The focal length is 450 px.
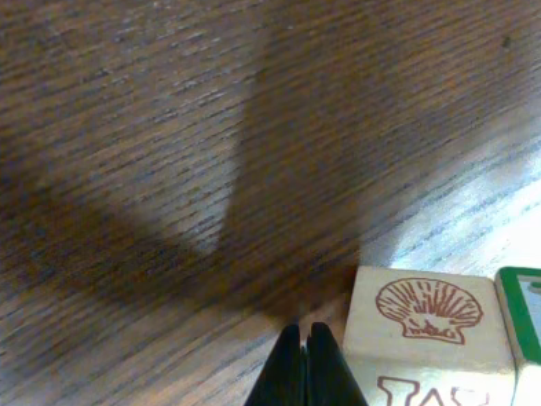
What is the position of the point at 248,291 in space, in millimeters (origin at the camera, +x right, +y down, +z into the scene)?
(-4, 18, 95)

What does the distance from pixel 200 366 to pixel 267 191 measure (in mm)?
40

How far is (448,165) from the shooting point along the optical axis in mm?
111

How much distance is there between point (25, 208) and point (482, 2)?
0.101 metres

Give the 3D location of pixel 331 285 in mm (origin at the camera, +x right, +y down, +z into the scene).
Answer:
(15, 19, 105)

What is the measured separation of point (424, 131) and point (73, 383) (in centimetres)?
8.9

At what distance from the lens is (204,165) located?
0.080 m

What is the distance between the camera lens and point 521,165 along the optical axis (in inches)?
4.96

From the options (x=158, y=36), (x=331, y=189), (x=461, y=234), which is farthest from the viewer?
(x=461, y=234)

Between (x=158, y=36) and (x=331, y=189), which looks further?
(x=331, y=189)

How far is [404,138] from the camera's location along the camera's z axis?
100 mm

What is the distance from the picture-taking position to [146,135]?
0.074 m

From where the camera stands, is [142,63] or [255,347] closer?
[142,63]

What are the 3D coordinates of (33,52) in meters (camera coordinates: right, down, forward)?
(-0.032, -0.021, 0.063)

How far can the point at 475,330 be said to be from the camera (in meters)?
0.084

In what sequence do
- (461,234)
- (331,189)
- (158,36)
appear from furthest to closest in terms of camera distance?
(461,234), (331,189), (158,36)

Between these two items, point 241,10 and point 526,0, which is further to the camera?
point 526,0

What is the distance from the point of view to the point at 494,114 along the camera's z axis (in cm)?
11.2

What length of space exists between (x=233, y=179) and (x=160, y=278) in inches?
0.89

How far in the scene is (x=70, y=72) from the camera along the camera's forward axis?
0.217ft

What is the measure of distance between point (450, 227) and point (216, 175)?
2.81 inches

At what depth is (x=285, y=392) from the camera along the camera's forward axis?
6.8 centimetres

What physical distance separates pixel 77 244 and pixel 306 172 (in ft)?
0.143
